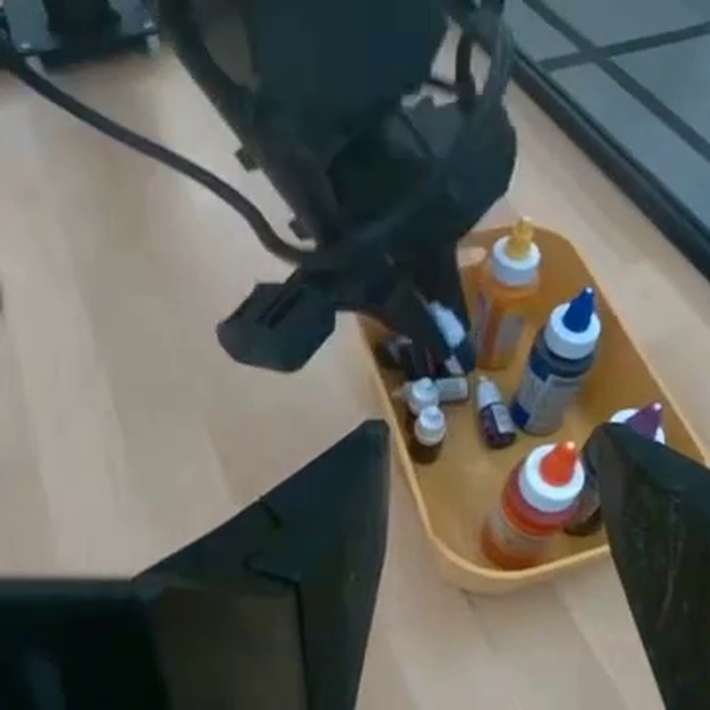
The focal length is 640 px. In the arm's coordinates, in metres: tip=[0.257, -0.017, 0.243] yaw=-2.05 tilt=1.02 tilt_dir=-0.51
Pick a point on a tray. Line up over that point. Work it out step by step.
Tray: at (456, 484)
Spot straight below the gripper: (419, 707)
Gap right in the picture ≈ 0.022 m
Gap up in the picture ≈ 0.118 m
Picture right, in the arm's axes = (cos(yaw), sin(yaw)) = (cos(-2.05), sin(-2.05)) = (-0.461, -0.887)
Picture up, in the arm's axes = (-sin(yaw), cos(yaw)) = (0.887, -0.461)
Move = gap right · picture right + gap up · picture up = 0.022 · (-0.461, -0.887) + 0.118 · (0.887, -0.461) = (0.095, -0.074) m
Target = tip + move = (0.257, -0.017) + (0.095, -0.074) = (0.352, -0.091) m
Distance to move = √(0.095² + (-0.074)²) = 0.120 m
Lined up already (within 0.02 m)? 0.120 ≥ 0.02, so no
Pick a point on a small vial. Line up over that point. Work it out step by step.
Small vial: at (430, 423)
Spot straight below the gripper: (419, 707)
Gap right in the picture ≈ 0.004 m
Gap up in the picture ≈ 0.135 m
Picture right, in the arm's axes = (cos(yaw), sin(yaw)) = (cos(-2.05), sin(-2.05)) = (-0.461, -0.887)
Picture up, in the arm's axes = (-sin(yaw), cos(yaw)) = (0.887, -0.461)
Move = gap right · picture right + gap up · picture up = 0.004 · (-0.461, -0.887) + 0.135 · (0.887, -0.461) = (0.118, -0.066) m
Target = tip + move = (0.257, -0.017) + (0.118, -0.066) = (0.375, -0.083) m
Distance to move = √(0.118² + (-0.066)²) = 0.135 m
Lined up already (within 0.02 m)? 0.135 ≥ 0.02, so no
